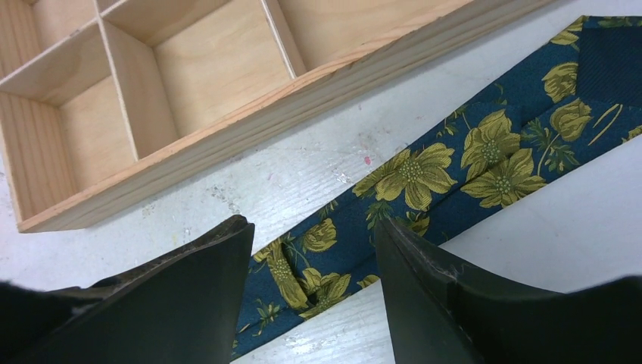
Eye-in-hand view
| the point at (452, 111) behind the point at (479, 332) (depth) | 144 mm. |
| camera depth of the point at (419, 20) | 161 mm. |
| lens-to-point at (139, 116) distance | 218 mm. |
